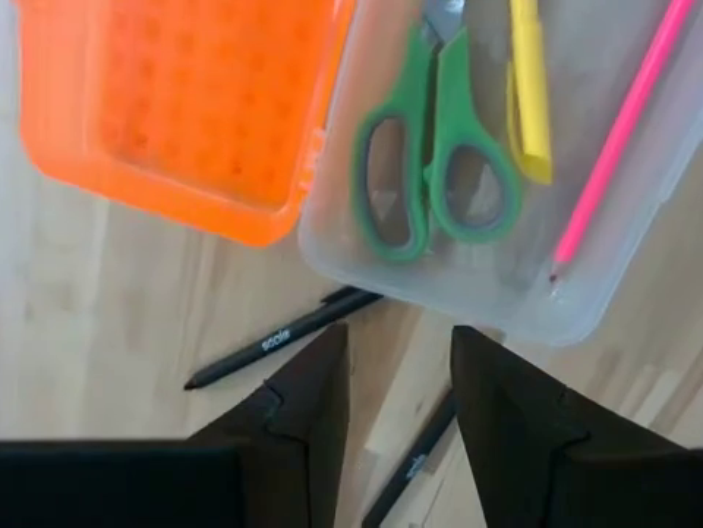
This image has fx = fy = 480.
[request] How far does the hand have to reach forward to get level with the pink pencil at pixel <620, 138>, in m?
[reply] 0.109 metres
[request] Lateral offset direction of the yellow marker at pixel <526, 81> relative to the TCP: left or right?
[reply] right
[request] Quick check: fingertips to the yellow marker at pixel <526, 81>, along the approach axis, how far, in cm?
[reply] 10.8 centimetres
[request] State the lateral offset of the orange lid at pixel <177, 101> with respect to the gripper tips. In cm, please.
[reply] left: 10.1 centimetres
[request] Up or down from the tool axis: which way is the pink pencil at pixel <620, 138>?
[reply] up
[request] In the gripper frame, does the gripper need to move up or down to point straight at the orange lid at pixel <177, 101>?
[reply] up
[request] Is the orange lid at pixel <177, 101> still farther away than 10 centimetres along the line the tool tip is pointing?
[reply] yes
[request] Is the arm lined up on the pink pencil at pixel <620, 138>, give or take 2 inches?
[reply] no
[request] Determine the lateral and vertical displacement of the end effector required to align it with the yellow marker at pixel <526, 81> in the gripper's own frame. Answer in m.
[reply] right: 0.055 metres / up: 0.061 metres
